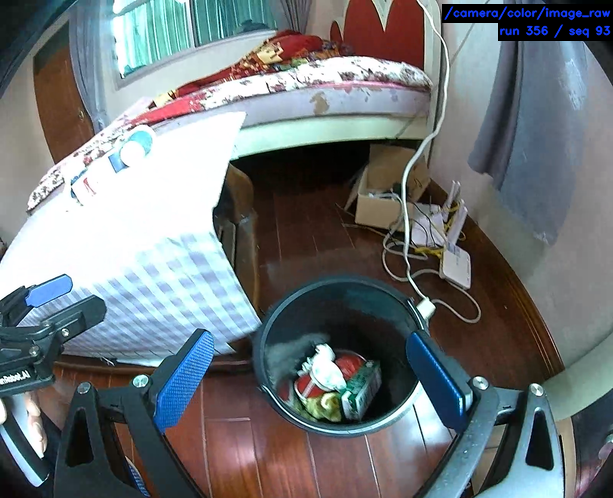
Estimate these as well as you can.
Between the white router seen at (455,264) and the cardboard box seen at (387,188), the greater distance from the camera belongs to the cardboard box.
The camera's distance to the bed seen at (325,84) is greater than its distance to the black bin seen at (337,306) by 17.3 centimeters.
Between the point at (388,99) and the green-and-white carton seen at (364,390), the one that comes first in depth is the green-and-white carton seen at (364,390).
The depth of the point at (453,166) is 71.3 centimeters.
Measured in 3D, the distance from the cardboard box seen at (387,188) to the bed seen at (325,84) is 48.9 centimeters.
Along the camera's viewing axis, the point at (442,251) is 63.7 centimeters out.
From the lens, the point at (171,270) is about 20.8 centimeters away.
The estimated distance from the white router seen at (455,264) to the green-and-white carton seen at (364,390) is 47.7 centimeters.
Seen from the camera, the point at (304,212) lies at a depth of 88.4 centimeters.
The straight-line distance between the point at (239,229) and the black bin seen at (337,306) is 45.8 centimeters.
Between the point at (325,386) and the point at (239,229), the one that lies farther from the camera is the point at (239,229).
